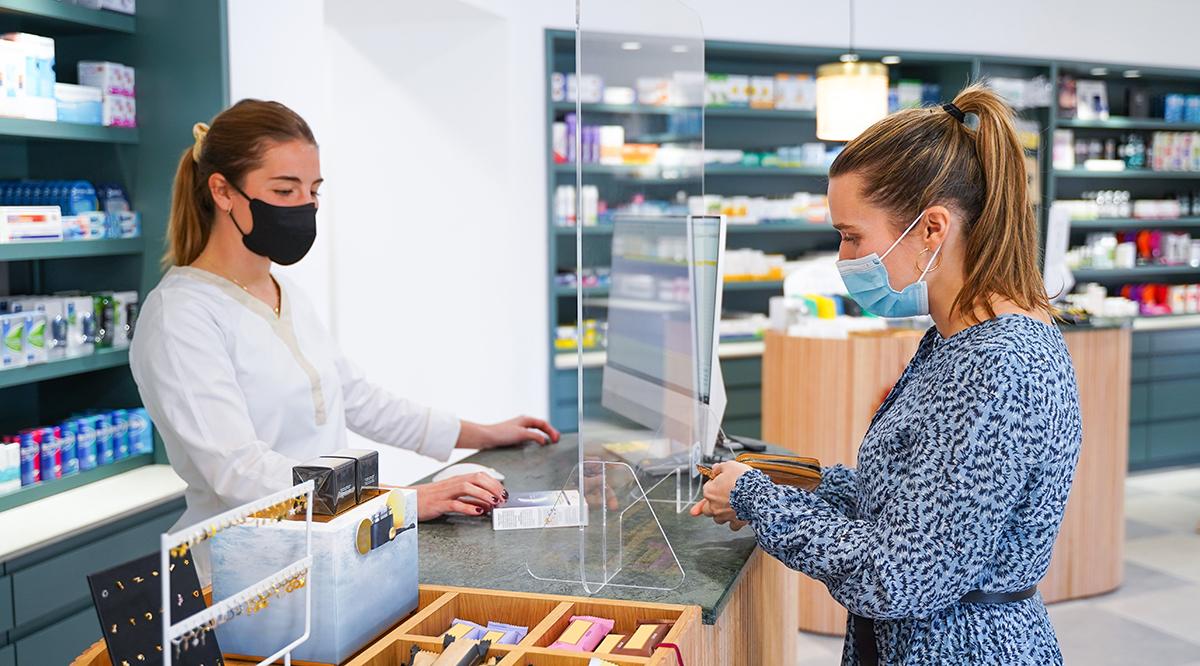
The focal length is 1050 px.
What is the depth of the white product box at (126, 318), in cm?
353.7
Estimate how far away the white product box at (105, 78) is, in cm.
343.0
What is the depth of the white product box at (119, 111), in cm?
347.9
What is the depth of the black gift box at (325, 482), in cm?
152.9
